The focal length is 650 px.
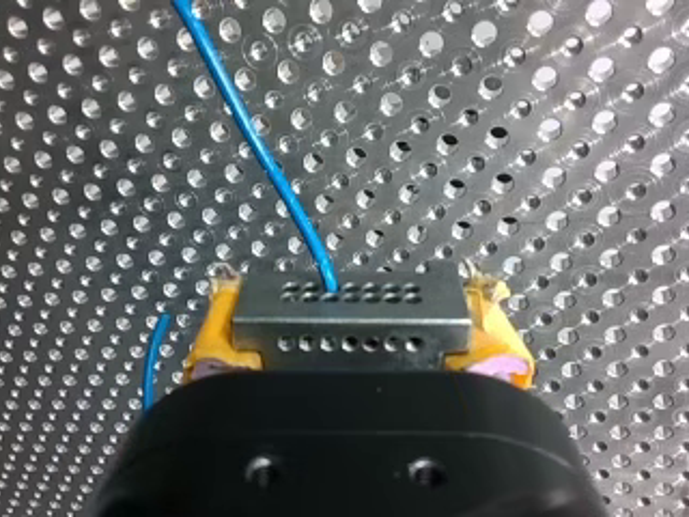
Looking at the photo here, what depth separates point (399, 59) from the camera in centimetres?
25.7

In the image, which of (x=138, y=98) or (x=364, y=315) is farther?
(x=138, y=98)

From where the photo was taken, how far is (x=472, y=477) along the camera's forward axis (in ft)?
0.237

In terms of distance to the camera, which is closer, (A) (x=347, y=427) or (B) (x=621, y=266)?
(A) (x=347, y=427)

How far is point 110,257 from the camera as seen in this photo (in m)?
0.347

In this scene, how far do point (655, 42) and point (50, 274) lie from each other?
31.6cm

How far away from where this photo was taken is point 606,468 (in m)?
0.331

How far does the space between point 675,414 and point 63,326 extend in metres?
0.334

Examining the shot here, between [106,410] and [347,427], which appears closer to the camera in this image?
[347,427]

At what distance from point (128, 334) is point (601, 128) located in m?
0.272

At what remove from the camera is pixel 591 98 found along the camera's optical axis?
0.807 ft

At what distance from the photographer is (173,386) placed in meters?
0.386

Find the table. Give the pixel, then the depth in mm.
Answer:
(649,162), 252 mm

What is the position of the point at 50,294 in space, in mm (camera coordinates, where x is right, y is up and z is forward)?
(-168, -20, 374)

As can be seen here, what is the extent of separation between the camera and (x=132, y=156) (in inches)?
12.29

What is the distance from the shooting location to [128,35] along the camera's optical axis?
0.927ft

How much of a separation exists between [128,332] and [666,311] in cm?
28.0

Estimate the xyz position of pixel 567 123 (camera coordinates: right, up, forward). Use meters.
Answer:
(0.086, 0.052, 0.252)

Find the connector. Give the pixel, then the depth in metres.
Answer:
[352, 324], 0.114 metres
